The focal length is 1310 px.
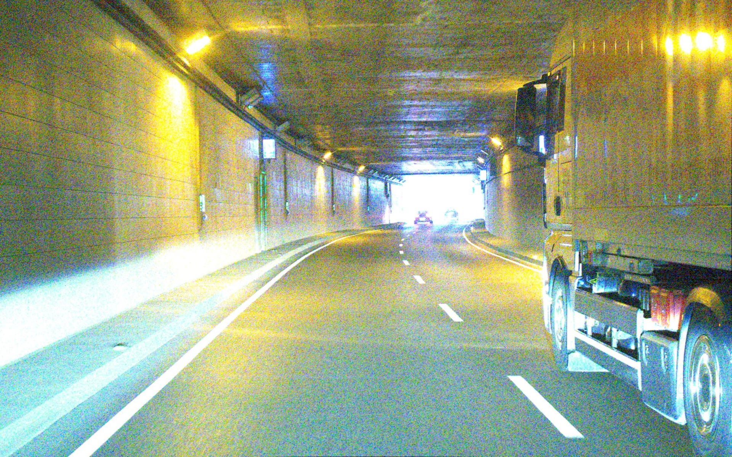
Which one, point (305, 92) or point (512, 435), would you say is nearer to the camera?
point (512, 435)

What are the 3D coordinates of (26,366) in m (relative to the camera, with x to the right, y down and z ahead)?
(-2.84, 1.19, 11.01)

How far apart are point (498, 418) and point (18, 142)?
4706 mm

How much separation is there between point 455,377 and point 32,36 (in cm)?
486

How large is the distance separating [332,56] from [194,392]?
1638 centimetres

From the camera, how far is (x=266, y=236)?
37137 mm

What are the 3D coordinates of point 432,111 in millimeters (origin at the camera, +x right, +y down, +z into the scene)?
(2257, -3634, 42483)

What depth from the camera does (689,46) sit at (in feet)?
25.0

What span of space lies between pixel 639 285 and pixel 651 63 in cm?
188

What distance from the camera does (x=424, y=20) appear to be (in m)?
21.6

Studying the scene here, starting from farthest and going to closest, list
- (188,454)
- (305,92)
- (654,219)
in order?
(305,92) > (654,219) > (188,454)

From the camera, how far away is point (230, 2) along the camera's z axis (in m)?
19.3

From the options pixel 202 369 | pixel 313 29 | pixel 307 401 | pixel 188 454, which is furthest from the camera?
pixel 313 29

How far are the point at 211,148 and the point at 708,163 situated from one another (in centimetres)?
1819

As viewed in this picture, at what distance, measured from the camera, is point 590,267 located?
37.0ft

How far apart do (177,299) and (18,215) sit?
7.98 metres

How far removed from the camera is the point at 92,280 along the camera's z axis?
13875 millimetres

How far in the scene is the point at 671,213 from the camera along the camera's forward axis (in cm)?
822

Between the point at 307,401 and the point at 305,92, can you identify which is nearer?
the point at 307,401

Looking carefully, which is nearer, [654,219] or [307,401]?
[654,219]

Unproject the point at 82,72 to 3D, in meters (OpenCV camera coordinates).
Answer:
(-2.93, -1.57, 13.60)

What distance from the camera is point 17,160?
11.0 meters

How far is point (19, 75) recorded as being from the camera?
1110 cm
